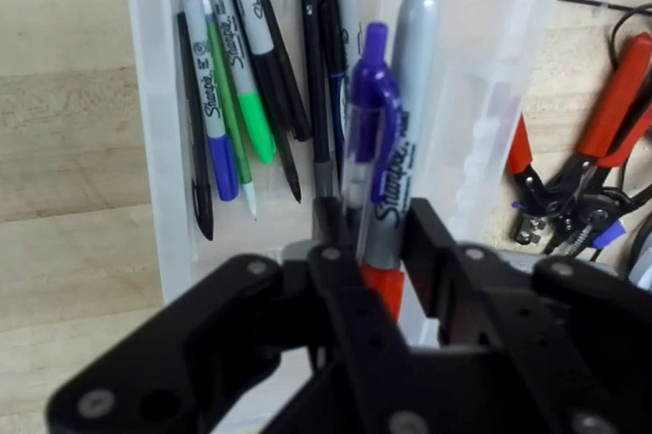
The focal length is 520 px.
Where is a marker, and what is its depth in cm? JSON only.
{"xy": [221, 145], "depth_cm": 30.8}
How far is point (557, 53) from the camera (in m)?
0.341
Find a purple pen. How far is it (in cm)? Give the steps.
Location: (372, 119)
Opposite edges: (347, 129), (396, 134)
Size in the image = sqrt((396 - 347)**2 + (134 - 129)**2) = 49 px
True size ~ 1.4 cm
Distance = focal length * true size / size in the image = 520 * 1.4 / 49 = 14.9 cm
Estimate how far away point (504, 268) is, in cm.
12.4
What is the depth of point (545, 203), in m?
0.391
